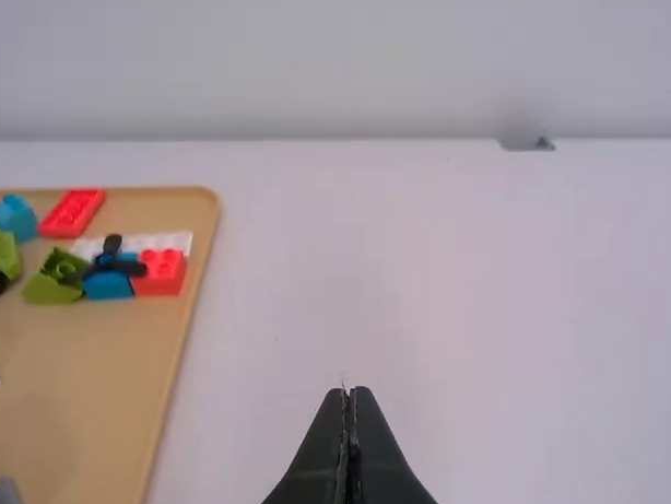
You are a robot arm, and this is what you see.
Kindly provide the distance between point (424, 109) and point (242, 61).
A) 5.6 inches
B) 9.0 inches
B)

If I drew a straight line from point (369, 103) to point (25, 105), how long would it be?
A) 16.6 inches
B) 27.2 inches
A)

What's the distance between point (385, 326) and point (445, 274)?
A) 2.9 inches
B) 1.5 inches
A)

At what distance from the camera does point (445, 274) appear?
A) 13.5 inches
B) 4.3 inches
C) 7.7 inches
A)

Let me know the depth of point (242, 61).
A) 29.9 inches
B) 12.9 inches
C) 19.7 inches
C)

